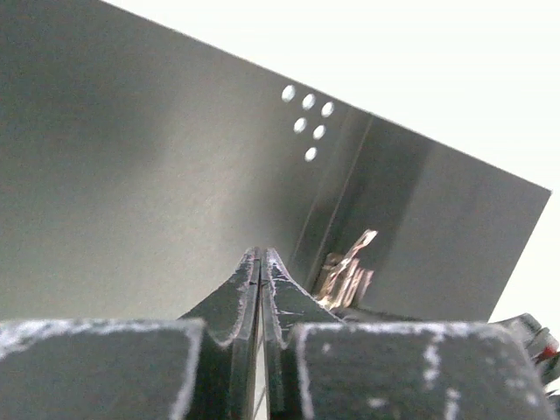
Please report the distance between the lens and the surface at 434,253. Tell me briefly.
12.8 in.
Where along the depth axis is the surface at 151,94, counting from the camera? Answer in a sentence.
That's 7.8 in.
I'd like the distance from the camera to the surface at 142,313. Tell me briefly.
Close to 9.4 in.
The surface at 119,41 or the surface at 402,220, which one's closer? Answer in a sentence.
The surface at 119,41 is in front.
Work out how far the surface at 406,214 is from the camera's viewpoint. Tell me briefly.
About 11.8 in from the camera.
What's the camera's distance to the surface at 482,45? Answer in a sentence.
Its depth is about 10.9 in.
What's the spatial distance between the surface at 434,253 and the surface at 402,220? Answer in a sentence.
I get 2.0 in.
